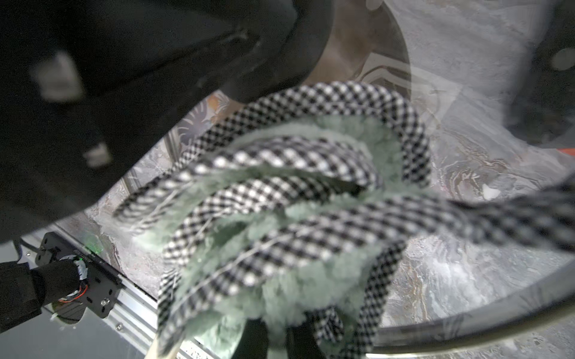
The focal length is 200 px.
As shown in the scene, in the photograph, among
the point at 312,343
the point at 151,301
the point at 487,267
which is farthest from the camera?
the point at 151,301

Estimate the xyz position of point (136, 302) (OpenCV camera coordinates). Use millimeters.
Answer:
(-256, 213, 362)

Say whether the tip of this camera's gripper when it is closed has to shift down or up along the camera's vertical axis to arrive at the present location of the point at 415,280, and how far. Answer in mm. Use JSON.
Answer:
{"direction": "down", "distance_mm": 87}

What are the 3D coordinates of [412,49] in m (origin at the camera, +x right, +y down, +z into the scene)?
(0.199, -0.176, 0.298)

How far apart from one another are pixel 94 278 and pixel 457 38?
27.71 inches

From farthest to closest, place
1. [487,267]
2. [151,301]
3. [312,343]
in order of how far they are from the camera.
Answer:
[151,301] > [487,267] > [312,343]

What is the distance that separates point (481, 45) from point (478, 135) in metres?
0.119

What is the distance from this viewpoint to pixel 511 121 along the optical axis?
0.272m

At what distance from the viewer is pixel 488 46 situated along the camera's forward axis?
0.281 meters

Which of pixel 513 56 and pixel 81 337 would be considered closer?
pixel 513 56

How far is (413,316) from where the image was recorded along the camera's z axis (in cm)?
28.5

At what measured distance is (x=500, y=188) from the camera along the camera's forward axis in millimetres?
272

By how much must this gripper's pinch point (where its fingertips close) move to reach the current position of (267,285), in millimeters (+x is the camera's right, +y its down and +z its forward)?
(-4, -16, -28)

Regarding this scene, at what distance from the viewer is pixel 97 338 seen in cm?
37.4

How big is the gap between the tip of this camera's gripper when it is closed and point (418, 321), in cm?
30.7

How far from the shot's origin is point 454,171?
0.283m

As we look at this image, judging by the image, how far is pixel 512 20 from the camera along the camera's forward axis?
0.909 ft

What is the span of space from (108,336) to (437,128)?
646mm

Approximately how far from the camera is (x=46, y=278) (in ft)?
1.123

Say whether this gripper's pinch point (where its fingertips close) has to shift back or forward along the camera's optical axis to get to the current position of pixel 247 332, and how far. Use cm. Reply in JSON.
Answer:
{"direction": "back", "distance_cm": 3.4}

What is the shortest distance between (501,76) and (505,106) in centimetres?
4.0

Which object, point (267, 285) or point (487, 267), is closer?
point (267, 285)

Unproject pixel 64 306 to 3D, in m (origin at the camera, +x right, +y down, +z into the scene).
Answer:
(-0.390, 0.223, 0.366)

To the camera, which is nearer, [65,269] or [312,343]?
[312,343]

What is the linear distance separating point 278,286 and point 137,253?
40.9 cm

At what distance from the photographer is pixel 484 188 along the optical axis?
0.904 feet

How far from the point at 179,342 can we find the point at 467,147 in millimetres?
377
